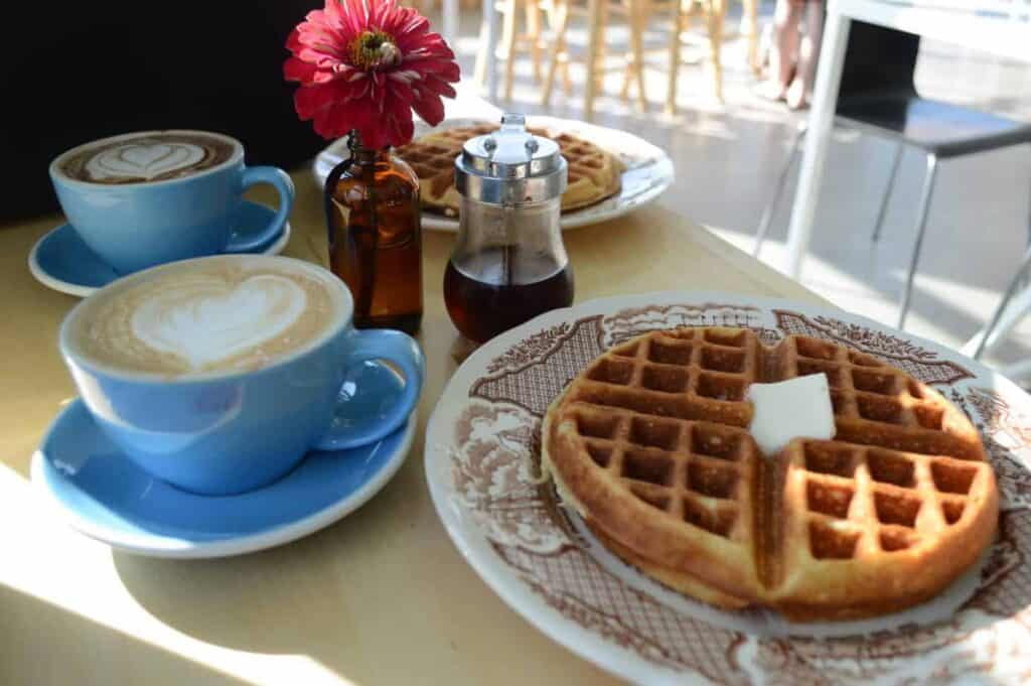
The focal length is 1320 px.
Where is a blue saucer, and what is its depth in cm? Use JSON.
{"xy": [202, 517], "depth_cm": 57.7}
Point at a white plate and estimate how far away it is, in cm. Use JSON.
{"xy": [615, 141], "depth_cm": 99.7}
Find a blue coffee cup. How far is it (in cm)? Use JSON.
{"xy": [245, 403], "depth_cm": 55.1}
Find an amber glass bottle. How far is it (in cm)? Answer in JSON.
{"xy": [377, 237], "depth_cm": 70.6}
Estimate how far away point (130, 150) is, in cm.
75.2
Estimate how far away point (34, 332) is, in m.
0.74
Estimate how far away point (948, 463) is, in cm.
60.6
